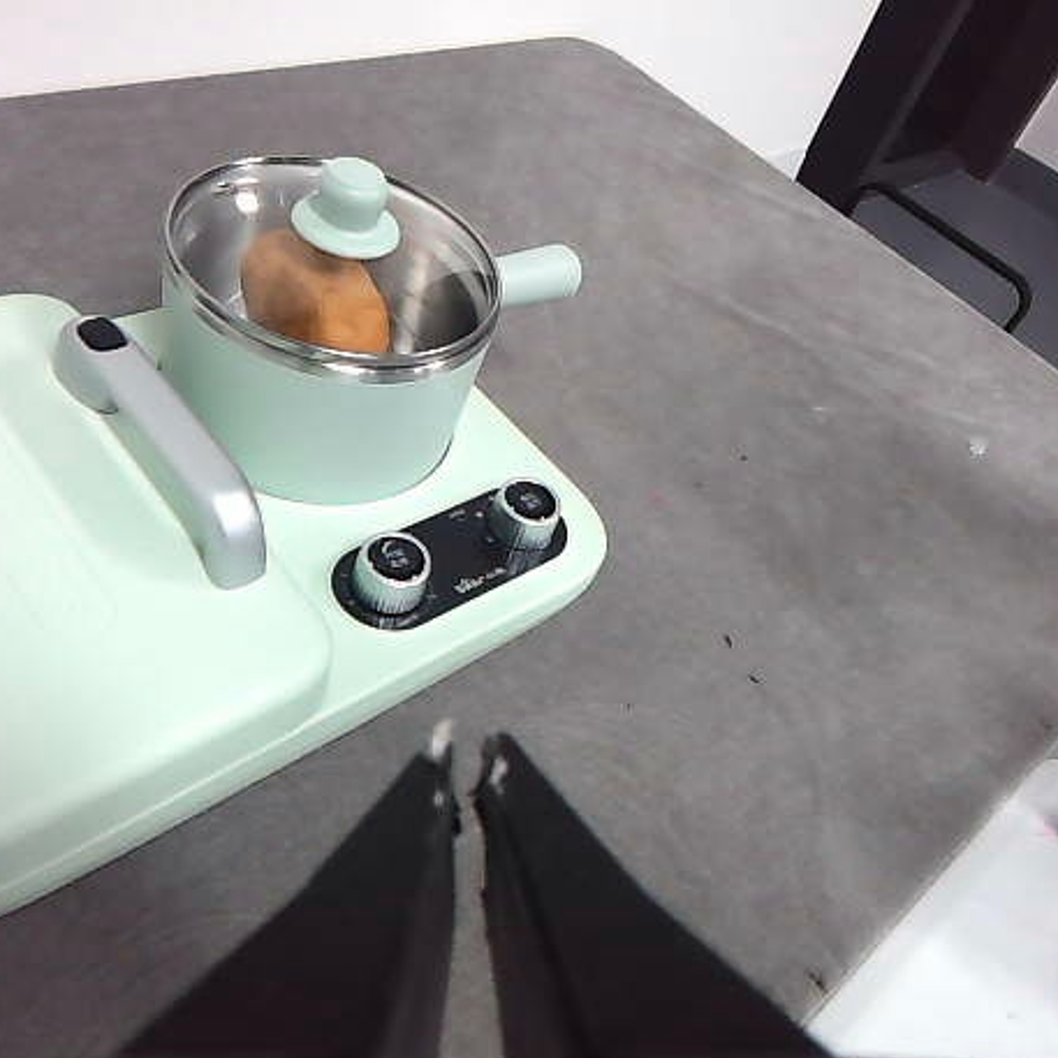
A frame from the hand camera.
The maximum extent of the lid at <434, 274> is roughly 15.5 centimetres.
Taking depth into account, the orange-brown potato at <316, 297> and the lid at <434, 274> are 6.9 centimetres apart.
